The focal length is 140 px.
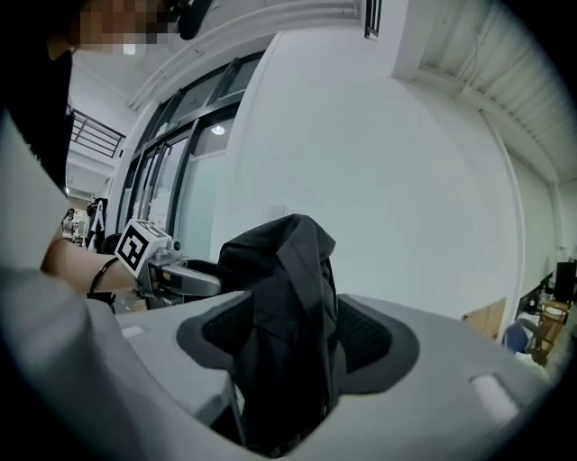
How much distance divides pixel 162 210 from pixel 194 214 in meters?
0.58

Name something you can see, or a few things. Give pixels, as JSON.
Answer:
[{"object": "backpack", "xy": [283, 315]}]

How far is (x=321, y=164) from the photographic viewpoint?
1.988ft

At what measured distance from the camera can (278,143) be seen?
66.9 cm

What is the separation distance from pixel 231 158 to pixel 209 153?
0.81 meters

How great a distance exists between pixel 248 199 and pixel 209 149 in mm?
1124

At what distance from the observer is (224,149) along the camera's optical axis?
1175 millimetres

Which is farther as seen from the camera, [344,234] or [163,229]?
[163,229]

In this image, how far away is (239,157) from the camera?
702 mm

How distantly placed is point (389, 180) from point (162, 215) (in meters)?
2.05

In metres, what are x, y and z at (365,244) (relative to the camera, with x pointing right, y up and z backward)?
(0.317, -0.070, -0.523)

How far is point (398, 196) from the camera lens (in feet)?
1.68

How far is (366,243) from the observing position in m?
0.52

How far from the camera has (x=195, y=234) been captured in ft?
3.70

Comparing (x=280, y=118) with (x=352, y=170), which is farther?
(x=280, y=118)

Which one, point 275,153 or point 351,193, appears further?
point 275,153

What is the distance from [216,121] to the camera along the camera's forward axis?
127.6cm

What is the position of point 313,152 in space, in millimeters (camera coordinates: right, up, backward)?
(118, 375, -622)
